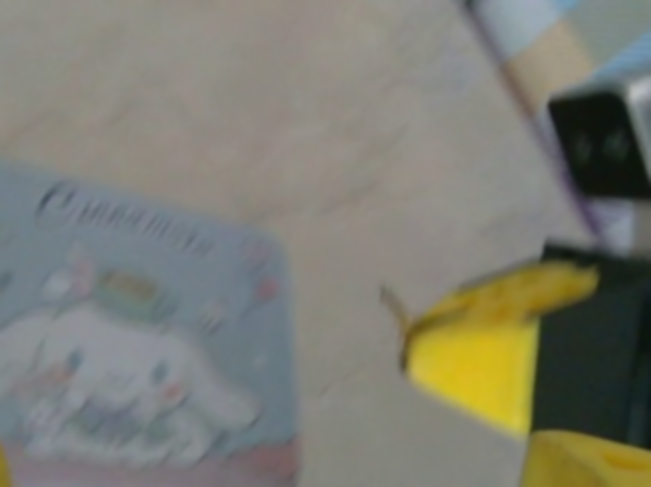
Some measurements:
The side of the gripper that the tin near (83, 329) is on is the left.
